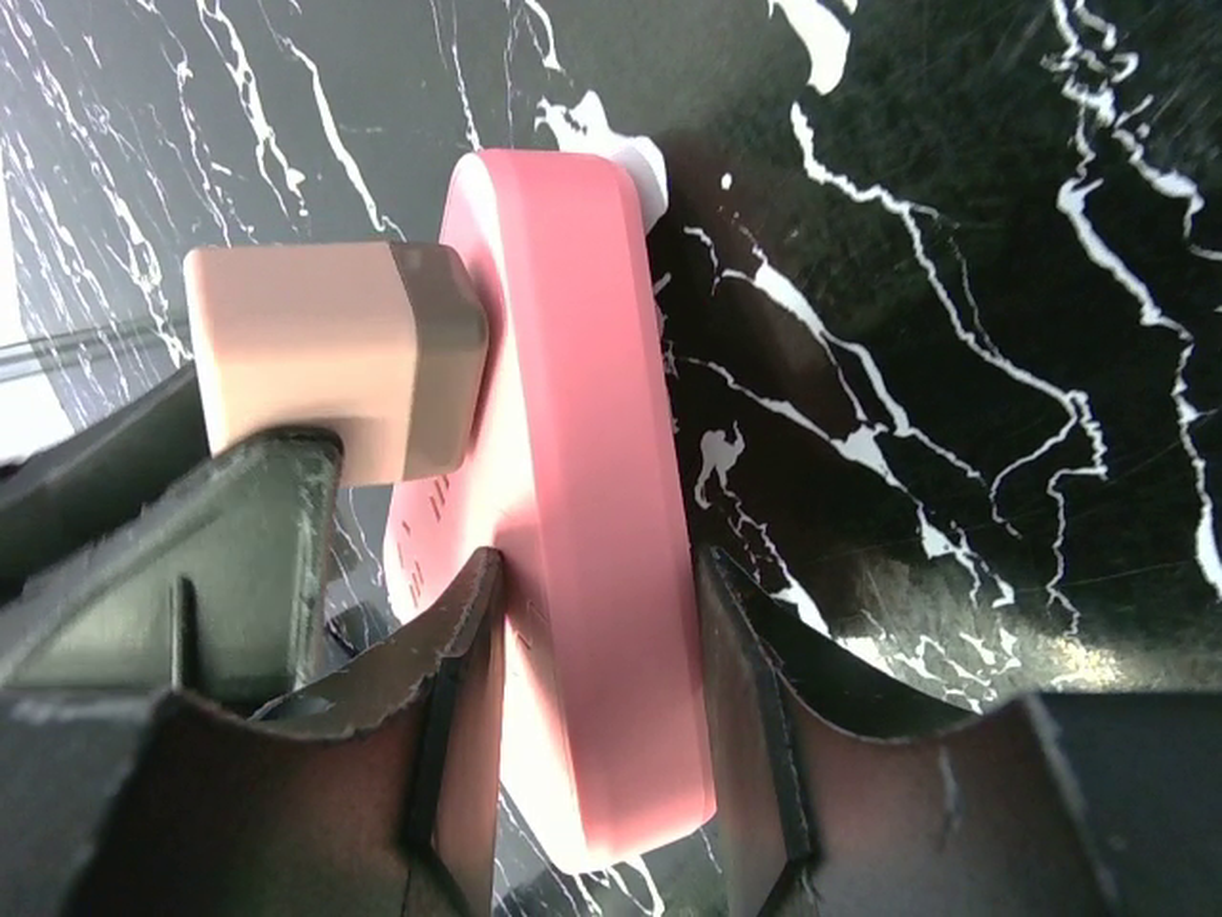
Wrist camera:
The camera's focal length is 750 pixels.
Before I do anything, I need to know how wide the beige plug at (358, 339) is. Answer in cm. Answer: 4.4 cm
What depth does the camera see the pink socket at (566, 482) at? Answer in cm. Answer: 12.7 cm
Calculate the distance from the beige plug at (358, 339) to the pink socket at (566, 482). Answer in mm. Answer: 41 mm
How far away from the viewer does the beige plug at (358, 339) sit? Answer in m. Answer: 0.117 m
